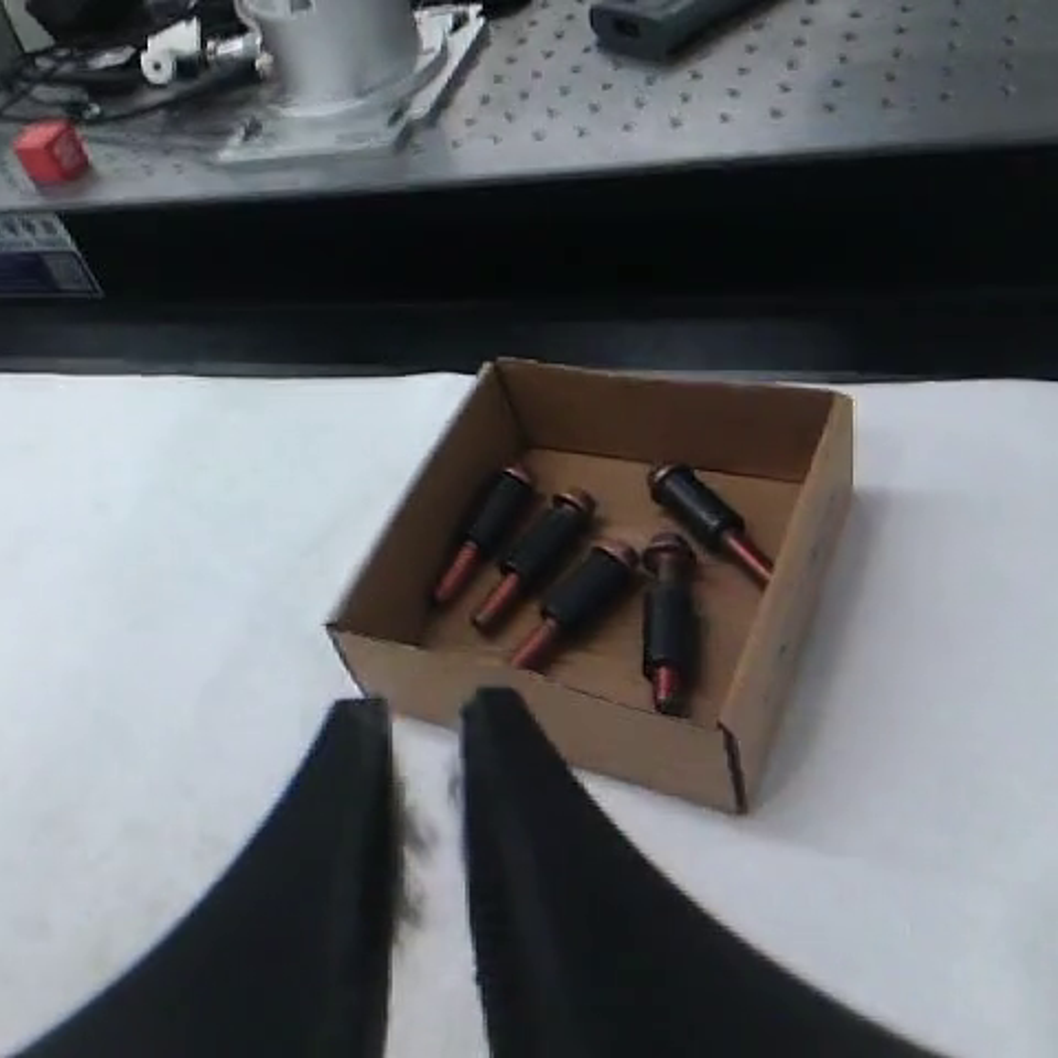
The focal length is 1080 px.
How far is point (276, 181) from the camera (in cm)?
67.6
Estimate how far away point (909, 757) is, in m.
0.353
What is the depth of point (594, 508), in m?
0.475
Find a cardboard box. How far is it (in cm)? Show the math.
Position in the image: (770, 446)
Edge pixels: (409, 490), (812, 611)
Size in the image = sqrt((812 - 409)**2 + (611 - 490)**2) = 421 px
Actual size ~ 16.3 cm
Depth = focal length * actual size / size in the image = 1080 * 16.3 / 421 = 41.8 cm
